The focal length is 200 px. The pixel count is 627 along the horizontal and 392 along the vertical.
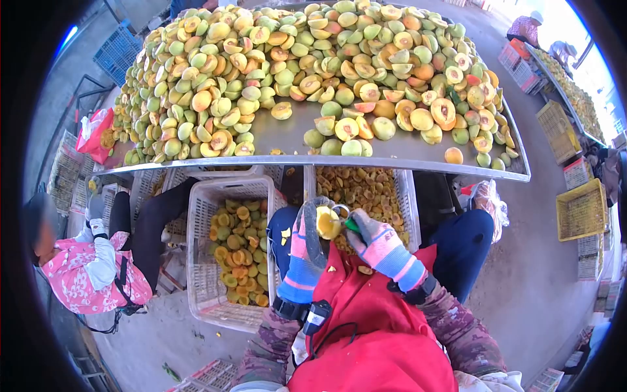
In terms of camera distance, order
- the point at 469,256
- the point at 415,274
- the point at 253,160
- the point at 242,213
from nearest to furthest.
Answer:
1. the point at 415,274
2. the point at 469,256
3. the point at 253,160
4. the point at 242,213

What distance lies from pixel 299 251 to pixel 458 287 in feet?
1.190

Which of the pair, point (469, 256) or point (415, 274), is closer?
point (415, 274)

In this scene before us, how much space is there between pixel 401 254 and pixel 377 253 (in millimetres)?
43

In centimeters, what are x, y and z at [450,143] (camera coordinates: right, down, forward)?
(36.9, -16.8, 51.3)

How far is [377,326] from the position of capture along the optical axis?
321 millimetres

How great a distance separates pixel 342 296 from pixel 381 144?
1.317 feet

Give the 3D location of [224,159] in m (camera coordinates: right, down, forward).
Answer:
(-0.281, -0.103, 0.478)

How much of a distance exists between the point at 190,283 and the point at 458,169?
949 millimetres

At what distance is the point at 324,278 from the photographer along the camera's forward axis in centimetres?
46.1

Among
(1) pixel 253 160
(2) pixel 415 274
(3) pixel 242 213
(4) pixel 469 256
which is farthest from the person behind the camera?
(3) pixel 242 213

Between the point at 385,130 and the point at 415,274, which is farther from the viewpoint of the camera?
the point at 385,130

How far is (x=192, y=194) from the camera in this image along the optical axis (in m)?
0.655

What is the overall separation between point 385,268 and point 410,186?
1.283 ft

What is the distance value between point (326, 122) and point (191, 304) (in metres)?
0.783

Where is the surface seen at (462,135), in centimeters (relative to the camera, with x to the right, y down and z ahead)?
(40.0, -19.1, 48.8)

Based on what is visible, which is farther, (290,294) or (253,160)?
(253,160)

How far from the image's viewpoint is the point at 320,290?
1.428 ft

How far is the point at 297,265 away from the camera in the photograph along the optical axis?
11.65 inches

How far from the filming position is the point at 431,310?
270 millimetres

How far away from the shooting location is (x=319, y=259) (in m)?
0.312

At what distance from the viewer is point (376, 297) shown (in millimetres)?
413

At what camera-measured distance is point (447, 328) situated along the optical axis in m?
0.251
